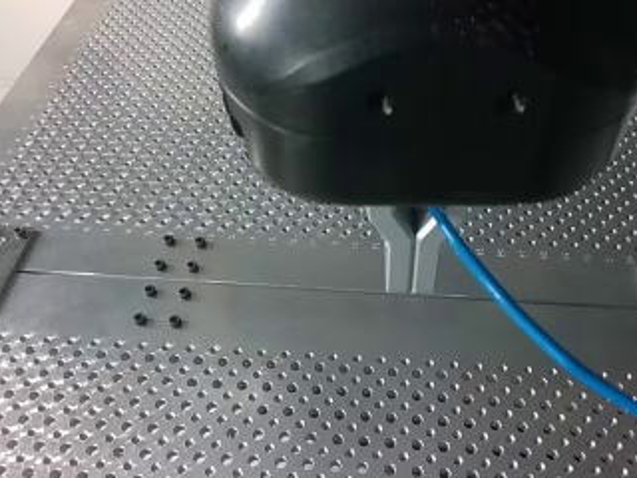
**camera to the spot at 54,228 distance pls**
It's roughly 24.0 in from the lens.

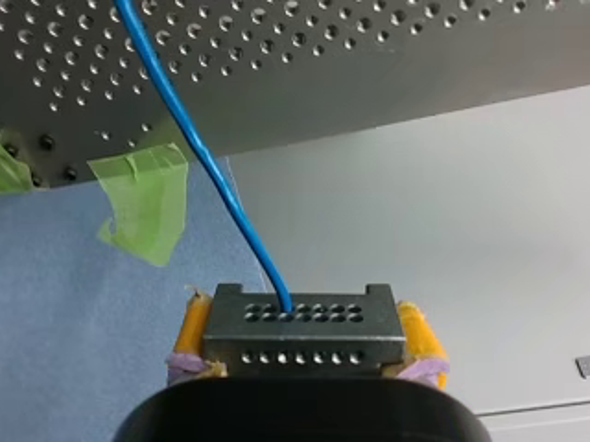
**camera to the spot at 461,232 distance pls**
It's roughly 28.0 in from the lens.

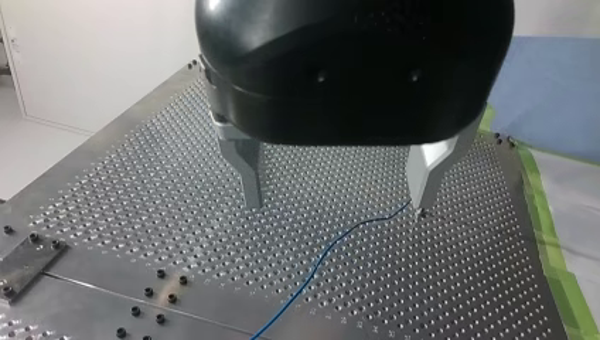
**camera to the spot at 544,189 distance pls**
It's roughly 34.5 in from the lens.

